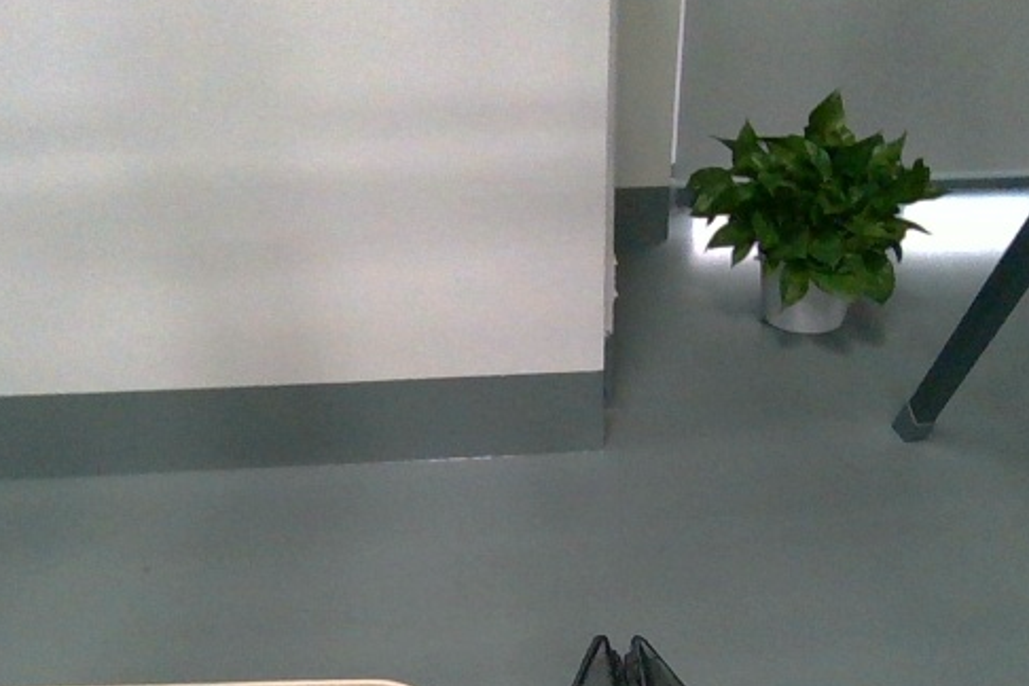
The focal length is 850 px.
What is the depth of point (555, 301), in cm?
96.5
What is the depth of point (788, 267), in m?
1.30
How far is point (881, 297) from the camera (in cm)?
128.5
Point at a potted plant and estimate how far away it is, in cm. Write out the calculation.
Pixel: (809, 217)
Opposite edges: (734, 138), (888, 253)
Apparent span = √((888 − 734)² + (253 − 138)²) = 192 px
True span ≈ 32.1 cm
Distance from the camera = focal length × true span / apparent span = 850 × 32.1 / 192 = 142.1 cm
